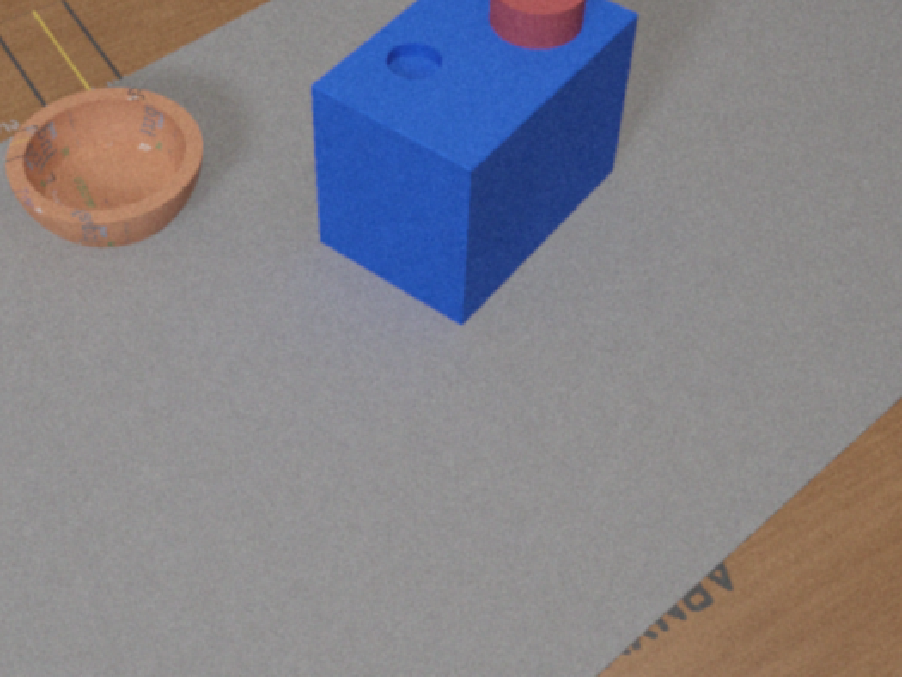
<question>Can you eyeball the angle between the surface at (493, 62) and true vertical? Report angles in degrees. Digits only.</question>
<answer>90</answer>
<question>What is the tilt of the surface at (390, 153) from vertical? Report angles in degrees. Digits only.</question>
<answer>0</answer>
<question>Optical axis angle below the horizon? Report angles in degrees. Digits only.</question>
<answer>51</answer>
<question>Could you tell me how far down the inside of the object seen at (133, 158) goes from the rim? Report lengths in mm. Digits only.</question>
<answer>13</answer>
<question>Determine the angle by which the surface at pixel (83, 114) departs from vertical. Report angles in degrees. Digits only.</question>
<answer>11</answer>
